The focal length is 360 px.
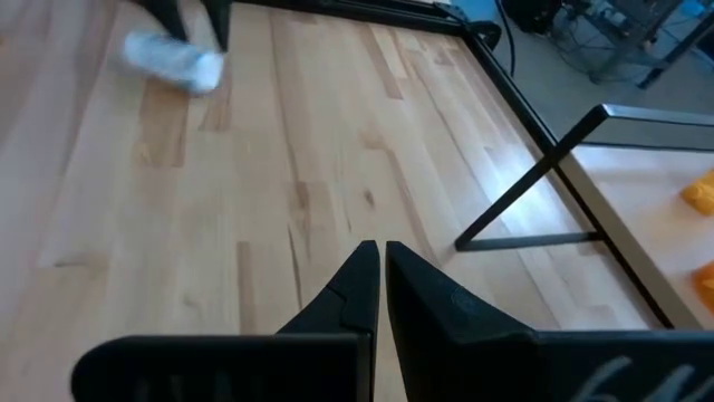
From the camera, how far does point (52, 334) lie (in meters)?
0.224

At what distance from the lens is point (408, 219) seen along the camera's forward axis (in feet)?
1.180

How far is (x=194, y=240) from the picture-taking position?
0.939ft

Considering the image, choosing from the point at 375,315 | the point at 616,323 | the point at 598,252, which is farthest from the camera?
the point at 598,252

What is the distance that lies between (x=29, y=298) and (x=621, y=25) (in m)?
3.969

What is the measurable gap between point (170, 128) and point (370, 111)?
0.227 m

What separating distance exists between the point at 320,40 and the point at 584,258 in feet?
1.438

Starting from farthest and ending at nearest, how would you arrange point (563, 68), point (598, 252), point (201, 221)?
point (563, 68), point (598, 252), point (201, 221)

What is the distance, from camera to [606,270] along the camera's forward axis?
0.387m

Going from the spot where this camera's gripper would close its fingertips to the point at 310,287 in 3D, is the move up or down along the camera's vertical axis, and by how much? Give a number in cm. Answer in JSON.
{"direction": "down", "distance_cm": 4.9}

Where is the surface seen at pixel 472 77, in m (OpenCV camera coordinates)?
(0.188, -0.198, 0.580)

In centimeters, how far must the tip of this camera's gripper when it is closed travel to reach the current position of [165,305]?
20.8

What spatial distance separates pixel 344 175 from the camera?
0.372 metres

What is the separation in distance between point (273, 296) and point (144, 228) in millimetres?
115

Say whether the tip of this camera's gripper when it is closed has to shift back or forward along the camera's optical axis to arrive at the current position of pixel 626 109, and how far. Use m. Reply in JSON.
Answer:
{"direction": "forward", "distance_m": 0.106}

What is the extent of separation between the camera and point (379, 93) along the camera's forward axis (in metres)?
0.481

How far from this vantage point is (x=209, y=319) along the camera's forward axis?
253mm

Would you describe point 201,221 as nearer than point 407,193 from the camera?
Yes

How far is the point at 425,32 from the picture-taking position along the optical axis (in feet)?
2.077

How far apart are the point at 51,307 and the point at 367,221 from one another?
0.790ft

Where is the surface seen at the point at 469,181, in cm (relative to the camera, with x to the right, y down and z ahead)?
(13.2, -2.3, 41.9)

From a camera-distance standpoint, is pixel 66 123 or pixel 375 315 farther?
pixel 66 123

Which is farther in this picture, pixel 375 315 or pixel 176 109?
pixel 176 109

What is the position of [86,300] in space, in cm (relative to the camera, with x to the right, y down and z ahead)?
(-17.9, 6.6, 24.0)

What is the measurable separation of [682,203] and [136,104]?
0.455 meters

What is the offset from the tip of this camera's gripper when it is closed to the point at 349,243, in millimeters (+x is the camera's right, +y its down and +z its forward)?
(-15, 19, 215)

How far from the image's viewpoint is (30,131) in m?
0.307
